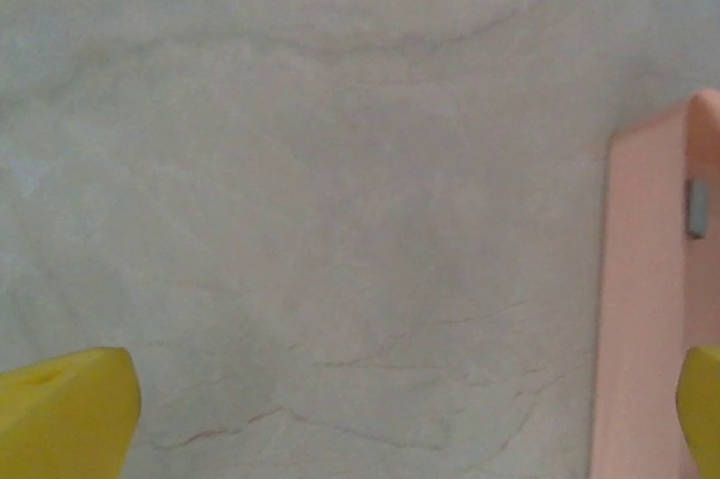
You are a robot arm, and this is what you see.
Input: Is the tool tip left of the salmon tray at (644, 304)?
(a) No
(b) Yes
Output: b
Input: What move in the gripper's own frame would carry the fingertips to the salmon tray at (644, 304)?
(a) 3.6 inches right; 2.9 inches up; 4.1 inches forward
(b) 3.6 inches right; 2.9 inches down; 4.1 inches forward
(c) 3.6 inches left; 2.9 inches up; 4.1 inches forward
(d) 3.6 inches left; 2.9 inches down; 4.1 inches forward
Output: b
